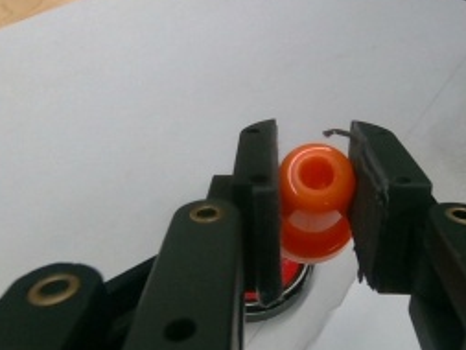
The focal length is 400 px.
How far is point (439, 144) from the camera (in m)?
0.282
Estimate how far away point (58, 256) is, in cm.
19.4
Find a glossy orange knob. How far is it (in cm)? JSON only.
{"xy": [315, 170], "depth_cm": 10.4}
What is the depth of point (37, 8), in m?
0.356
